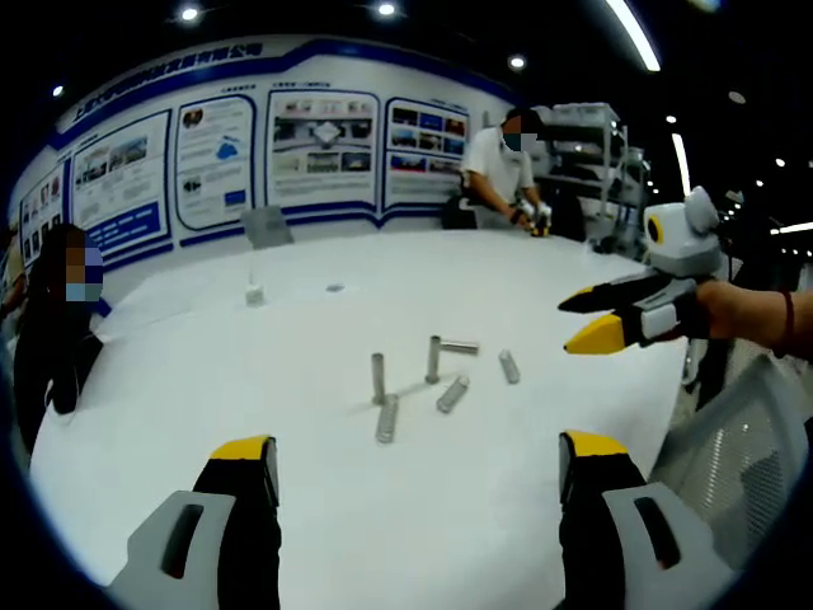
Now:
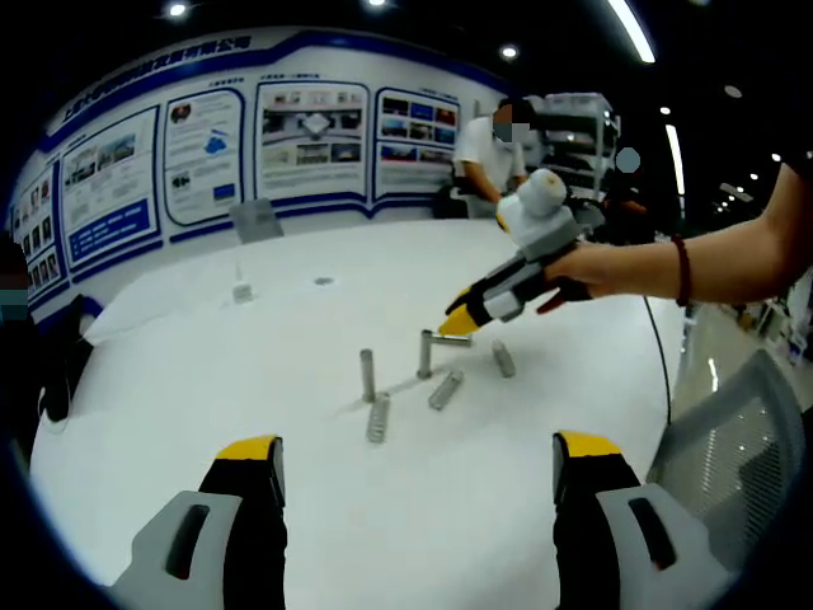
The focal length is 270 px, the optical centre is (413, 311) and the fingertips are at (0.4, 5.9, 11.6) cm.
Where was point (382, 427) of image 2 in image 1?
[392, 429]
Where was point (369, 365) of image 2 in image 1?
[379, 368]
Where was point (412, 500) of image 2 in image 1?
[418, 498]
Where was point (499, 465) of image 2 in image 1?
[505, 466]
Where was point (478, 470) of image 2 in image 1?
[484, 471]
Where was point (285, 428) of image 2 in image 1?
[288, 429]
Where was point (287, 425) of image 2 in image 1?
[293, 426]
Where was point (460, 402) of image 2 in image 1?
[467, 405]
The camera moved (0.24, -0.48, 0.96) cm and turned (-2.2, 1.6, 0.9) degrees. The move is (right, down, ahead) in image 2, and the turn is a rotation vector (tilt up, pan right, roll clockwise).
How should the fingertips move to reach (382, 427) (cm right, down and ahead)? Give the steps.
Same point in image 1: (392, 429)
Lens distortion: small
Without the rotation = (392, 429) rotated by (2.2, -1.6, -0.9) degrees = (387, 417)
Shift in y = 417 - 427 = -10 px
Pixels from centre = 417 - 311 = 106 px
Depth = (focal length × move down - pixels from centre × move ahead) / shift = (270 × (-0.48) - 106 × 0.96) / (-10) = (-129.6 - 101.76) / (-10) = -231.36 / (-10) = 23.1 cm
Right of the camera ≈ -2.8 cm
Down from the camera ≈ 10.7 cm
Offset = (right, down, depth) - fingertips = (-2.8, 10.7, 23.1) - (0.4, 5.9, 11.6) = (-3.2, 4.8, 11.5) cm
Between the fingers? no
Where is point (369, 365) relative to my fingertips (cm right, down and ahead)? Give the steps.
Same point in image 1: (379, 368)
Lens distortion: small
Without the rotation = (379, 368) rotated by (2.2, -1.6, -0.9) degrees = (372, 358)
Shift in y = 358 - 365 = -7 px, too small to triangulate
Estimated depth ≈ 23.9 cm
Right of the camera ≈ -4.0 cm
Down from the camera ≈ 4.9 cm
Offset = (right, down, depth) - fingertips = (-4.0, 4.9, 23.9) - (0.4, 5.9, 11.6) = (-4.4, -1.0, 12.3) cm
Between the fingers? no
